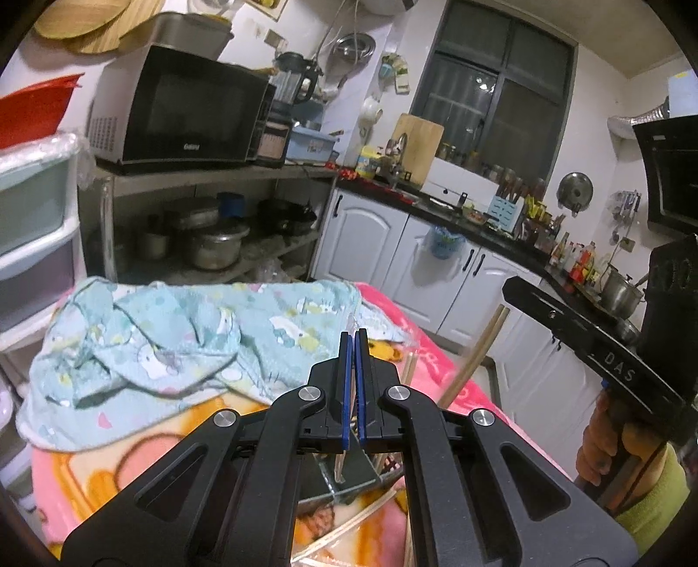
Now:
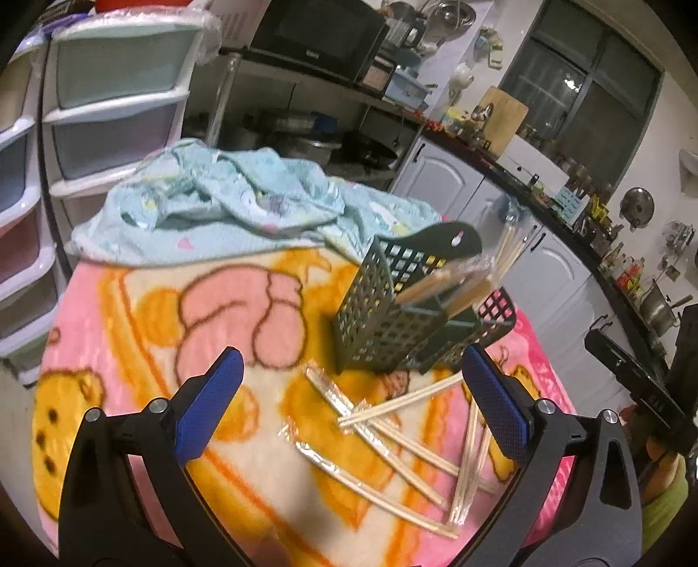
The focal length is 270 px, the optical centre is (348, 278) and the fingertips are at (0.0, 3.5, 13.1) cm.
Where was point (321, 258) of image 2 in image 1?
[226, 407]
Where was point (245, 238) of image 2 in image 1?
[151, 405]
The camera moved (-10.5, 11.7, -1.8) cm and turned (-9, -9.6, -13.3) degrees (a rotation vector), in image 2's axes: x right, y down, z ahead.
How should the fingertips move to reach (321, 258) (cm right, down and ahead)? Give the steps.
In image 1: (226, 407)
Lens distortion: too large to triangulate
Estimated depth ≈ 37.8 cm
Right of the camera = (x - centre x) × depth / focal length = (321 - 348) × 37.8 / 270 = -3.8 cm
Down from the camera = (y - centre y) × depth / focal length = (258 - 278) × 37.8 / 270 = -2.8 cm
From the fingertips = (right, down, depth) - fingertips = (-3.8, -2.8, 37.8) - (0.0, 3.5, 13.1) = (-3.8, -6.3, 24.7) cm
Between the fingers? no
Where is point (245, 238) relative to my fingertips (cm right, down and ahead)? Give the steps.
In image 1: (151, 405)
Lens distortion: too large to triangulate
Estimated depth ≈ 33.4 cm
Right of the camera ≈ -13.5 cm
Down from the camera ≈ -5.2 cm
From the fingertips = (right, down, depth) - fingertips = (-13.5, -5.2, 33.4) - (0.0, 3.5, 13.1) = (-13.5, -8.7, 20.3) cm
Between the fingers? no
